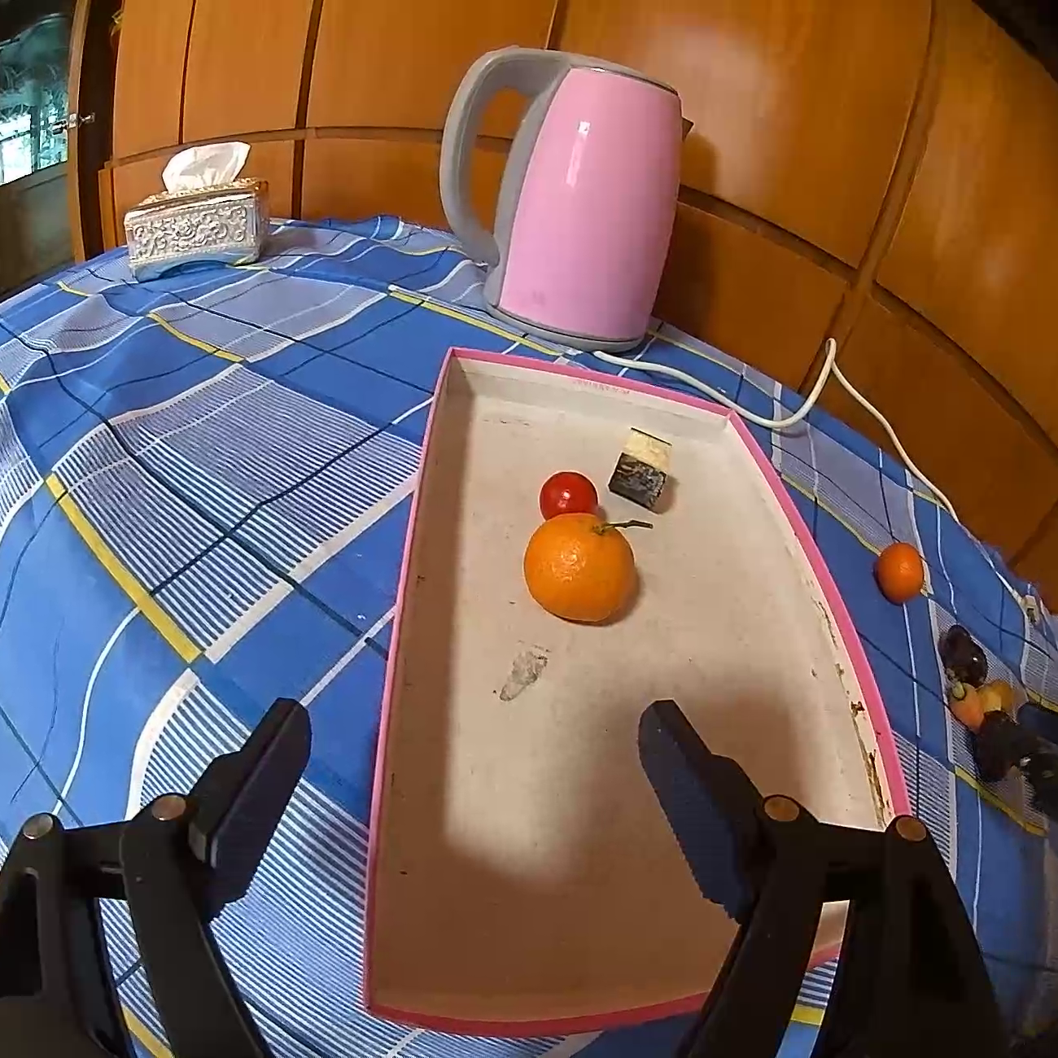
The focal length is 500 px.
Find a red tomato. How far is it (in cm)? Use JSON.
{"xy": [569, 494], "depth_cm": 20.5}
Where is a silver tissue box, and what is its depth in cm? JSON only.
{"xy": [221, 222], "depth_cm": 41.1}
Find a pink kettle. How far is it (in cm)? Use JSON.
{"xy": [574, 251], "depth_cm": 30.6}
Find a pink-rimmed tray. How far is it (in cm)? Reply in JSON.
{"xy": [533, 894], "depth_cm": 12.1}
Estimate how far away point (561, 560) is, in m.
0.170
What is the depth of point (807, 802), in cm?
14.6
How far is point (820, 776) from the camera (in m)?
0.153
